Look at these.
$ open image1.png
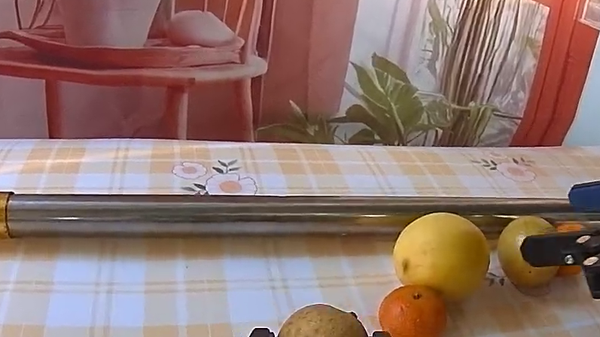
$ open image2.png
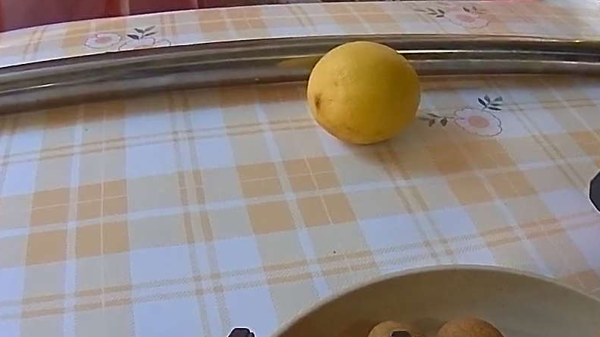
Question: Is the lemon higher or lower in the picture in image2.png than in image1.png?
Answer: higher

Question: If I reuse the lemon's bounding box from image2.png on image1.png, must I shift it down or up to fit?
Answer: down

